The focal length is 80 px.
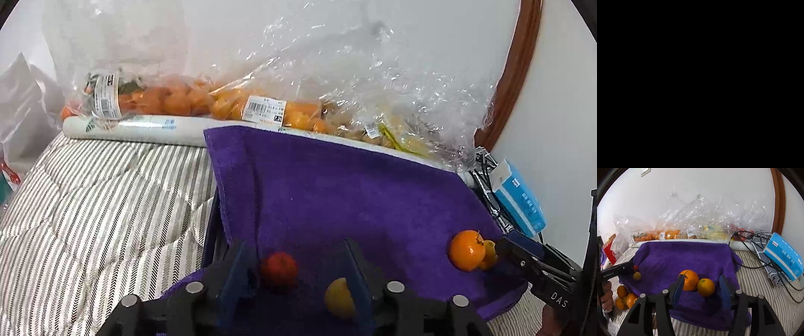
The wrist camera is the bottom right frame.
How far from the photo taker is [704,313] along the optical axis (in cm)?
11.4

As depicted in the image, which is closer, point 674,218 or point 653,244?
point 653,244

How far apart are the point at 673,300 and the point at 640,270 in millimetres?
230

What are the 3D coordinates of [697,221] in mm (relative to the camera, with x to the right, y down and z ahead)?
(-22, -145, 316)

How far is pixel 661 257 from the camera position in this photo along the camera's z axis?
255mm

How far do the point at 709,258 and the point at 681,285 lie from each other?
15.1 centimetres

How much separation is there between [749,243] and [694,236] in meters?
0.210

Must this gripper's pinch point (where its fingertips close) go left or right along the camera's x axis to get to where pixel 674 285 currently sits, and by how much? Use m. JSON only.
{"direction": "left", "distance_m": 0.032}

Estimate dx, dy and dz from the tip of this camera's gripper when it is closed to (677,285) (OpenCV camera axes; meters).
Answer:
(-0.028, -0.004, -0.047)

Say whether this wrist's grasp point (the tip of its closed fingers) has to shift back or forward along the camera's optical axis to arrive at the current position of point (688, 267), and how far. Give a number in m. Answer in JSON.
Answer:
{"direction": "forward", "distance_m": 0.082}

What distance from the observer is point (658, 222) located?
374 millimetres

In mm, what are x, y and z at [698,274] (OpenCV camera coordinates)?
(-10, 45, 189)

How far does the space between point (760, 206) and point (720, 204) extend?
0.656 ft

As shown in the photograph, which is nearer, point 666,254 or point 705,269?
point 705,269

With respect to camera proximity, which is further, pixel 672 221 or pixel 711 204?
pixel 672 221

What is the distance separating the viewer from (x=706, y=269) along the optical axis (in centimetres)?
20.0

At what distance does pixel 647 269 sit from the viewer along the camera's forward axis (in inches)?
8.33

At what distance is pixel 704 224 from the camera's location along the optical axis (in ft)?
0.992

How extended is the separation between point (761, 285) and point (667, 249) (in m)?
0.318

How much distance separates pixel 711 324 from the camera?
7.9 centimetres

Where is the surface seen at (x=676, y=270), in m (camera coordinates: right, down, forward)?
(-0.068, 0.039, 0.203)

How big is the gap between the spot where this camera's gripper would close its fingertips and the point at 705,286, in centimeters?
1.6

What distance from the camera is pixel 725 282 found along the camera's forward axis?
85mm

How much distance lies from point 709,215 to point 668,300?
0.322 m

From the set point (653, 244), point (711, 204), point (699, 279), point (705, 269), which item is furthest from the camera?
point (711, 204)

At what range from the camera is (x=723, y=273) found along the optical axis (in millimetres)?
175

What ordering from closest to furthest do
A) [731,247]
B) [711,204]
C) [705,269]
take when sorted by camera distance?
[705,269], [731,247], [711,204]
